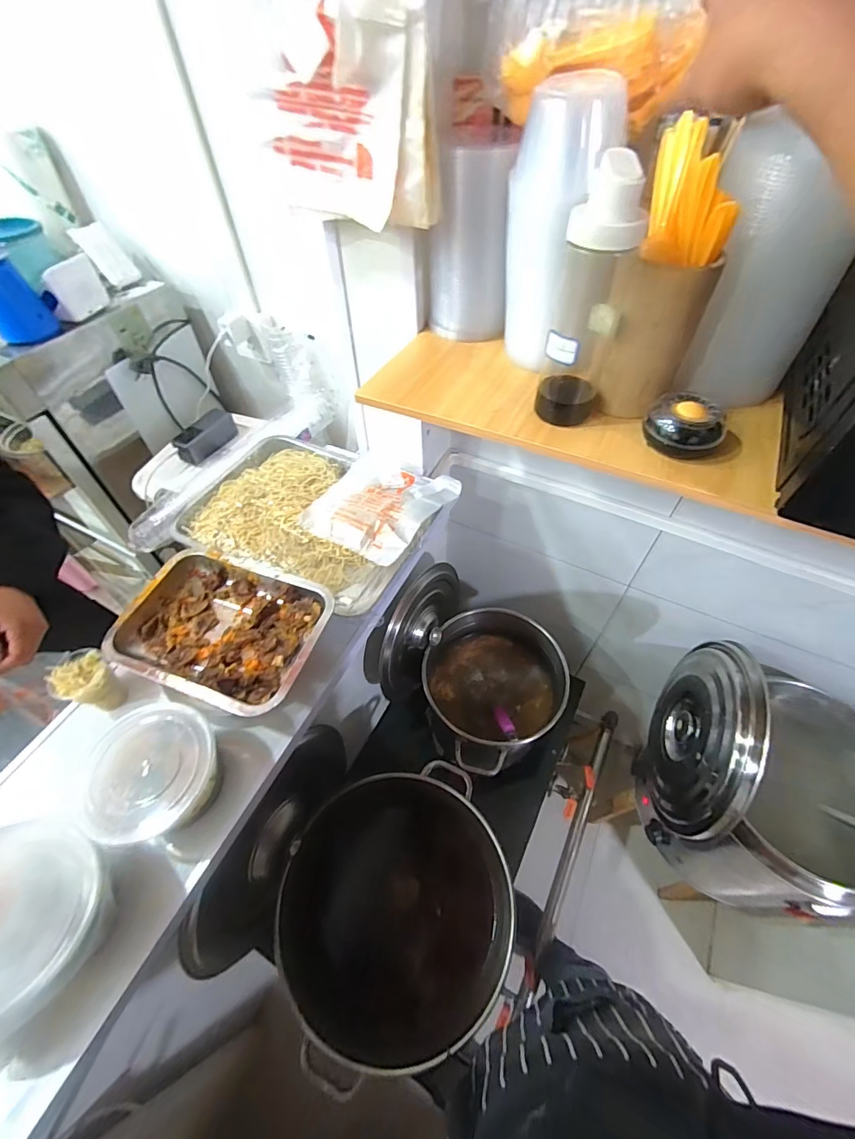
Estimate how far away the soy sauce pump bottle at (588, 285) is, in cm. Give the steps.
Edges: (625, 148), (555, 426)
Actual size ~ 27.5 cm
Size in pixels = sqrt((625 - 555)**2 + (426 - 148)**2) = 287 px
Focal length ~ 450 px
Depth = focal length * actual size / size in pixels = 450 * 27.5 / 287 = 43.1 cm
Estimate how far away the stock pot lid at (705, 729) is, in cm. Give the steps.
Edges: (734, 642), (687, 840)
Actual size ~ 37.3 cm
Size in pixels = sqrt((734 - 687)**2 + (840 - 642)**2) = 204 px
Depth = focal length * actual size / size in pixels = 450 * 37.3 / 204 = 82.3 cm
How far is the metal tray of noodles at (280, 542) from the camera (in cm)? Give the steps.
Edges: (218, 483), (399, 565)
Actual size ~ 33.7 cm
Size in pixels = sqrt((399 - 218)**2 + (565 - 483)**2) = 199 px
Depth = focal length * actual size / size in pixels = 450 * 33.7 / 199 = 76.2 cm
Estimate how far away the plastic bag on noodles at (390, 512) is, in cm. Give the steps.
Edges: (301, 522), (460, 486)
Actual size ~ 27.4 cm
Size in pixels = sqrt((460 - 301)**2 + (522 - 486)**2) = 163 px
Depth = focal length * actual size / size in pixels = 450 * 27.4 / 163 = 75.6 cm
